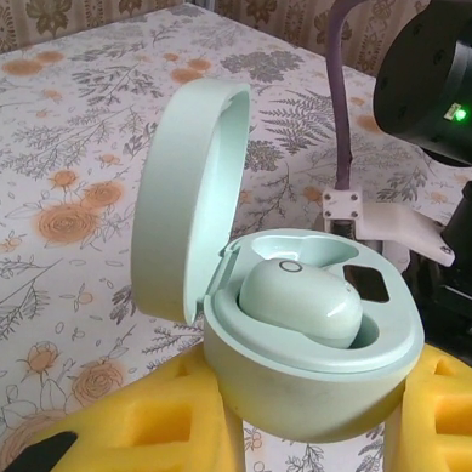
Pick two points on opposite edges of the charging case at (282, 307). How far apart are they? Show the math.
True size ≈ 5.4 cm
Opposite edges: (151, 146), (376, 423)
Size in the image = √((376 − 151)² + (423 − 146)²) = 357 px
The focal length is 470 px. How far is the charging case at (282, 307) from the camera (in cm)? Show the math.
Distance = focal length × true size / size in the image = 470 × 5.4 / 357 = 7.1 cm
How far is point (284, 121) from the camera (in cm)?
54.9
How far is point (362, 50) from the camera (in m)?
0.756
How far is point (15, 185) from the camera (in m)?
0.387
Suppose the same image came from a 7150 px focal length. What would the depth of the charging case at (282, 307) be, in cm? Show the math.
Distance = focal length × true size / size in the image = 7150 × 5.4 / 357 = 108.2 cm
